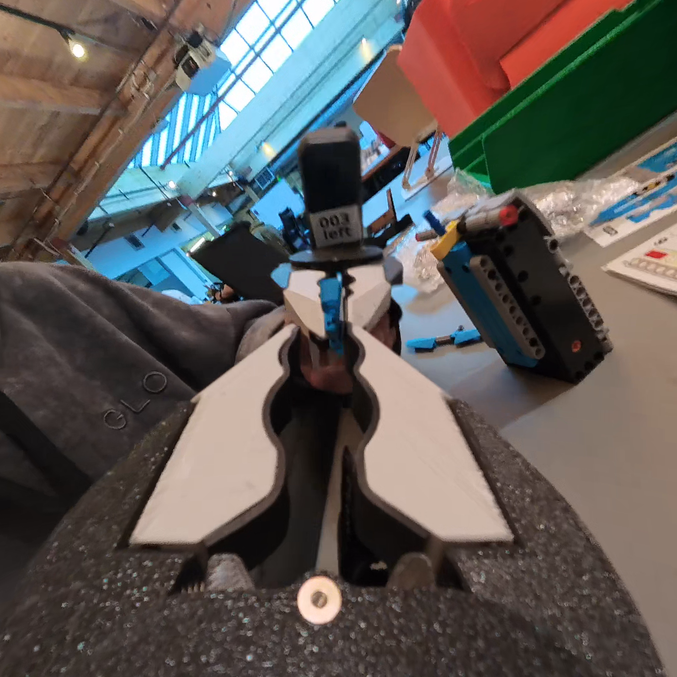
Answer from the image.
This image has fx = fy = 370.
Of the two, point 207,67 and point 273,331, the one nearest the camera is point 273,331.
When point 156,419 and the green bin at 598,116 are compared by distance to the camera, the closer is point 156,419.
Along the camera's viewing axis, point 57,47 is 360 centimetres out.
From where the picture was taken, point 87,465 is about 27 centimetres away.
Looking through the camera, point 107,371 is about 34 centimetres away.
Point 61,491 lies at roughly 25 centimetres from the camera.
